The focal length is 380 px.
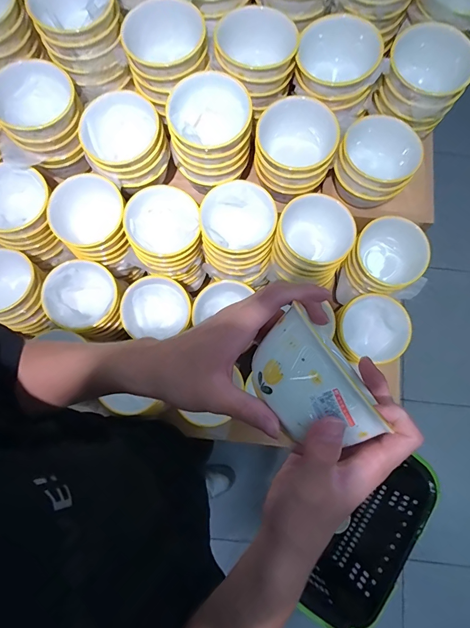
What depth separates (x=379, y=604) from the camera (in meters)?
1.01

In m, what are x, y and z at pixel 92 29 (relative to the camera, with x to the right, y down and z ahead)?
(-0.194, -0.387, 0.525)

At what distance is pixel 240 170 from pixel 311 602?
1.19 m

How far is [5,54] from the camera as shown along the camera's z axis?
0.56m

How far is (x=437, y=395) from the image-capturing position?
5.009ft

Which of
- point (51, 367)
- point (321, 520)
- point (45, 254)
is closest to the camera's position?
point (321, 520)

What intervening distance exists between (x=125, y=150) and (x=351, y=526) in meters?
1.40

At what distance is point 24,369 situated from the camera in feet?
1.15

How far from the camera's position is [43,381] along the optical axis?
34.5cm

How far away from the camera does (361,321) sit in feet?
2.18

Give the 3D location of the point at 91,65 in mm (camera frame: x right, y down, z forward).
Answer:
(-209, -362, 561)

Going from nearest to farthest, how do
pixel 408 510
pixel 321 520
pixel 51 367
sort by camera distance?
pixel 321 520
pixel 51 367
pixel 408 510

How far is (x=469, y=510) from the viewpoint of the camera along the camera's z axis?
1.99 meters

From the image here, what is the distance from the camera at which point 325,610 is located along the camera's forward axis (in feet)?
3.41

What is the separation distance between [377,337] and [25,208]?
2.150 ft

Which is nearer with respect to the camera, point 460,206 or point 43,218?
point 43,218

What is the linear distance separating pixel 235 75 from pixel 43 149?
11.91 inches

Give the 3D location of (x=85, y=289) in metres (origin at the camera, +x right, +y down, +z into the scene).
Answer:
(-0.266, -0.044, 0.673)

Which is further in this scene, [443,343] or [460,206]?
[460,206]

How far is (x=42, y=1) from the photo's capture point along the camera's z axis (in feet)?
1.73

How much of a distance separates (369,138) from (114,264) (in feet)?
1.53

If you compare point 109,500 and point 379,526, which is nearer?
point 109,500

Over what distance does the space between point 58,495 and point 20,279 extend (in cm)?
50.5
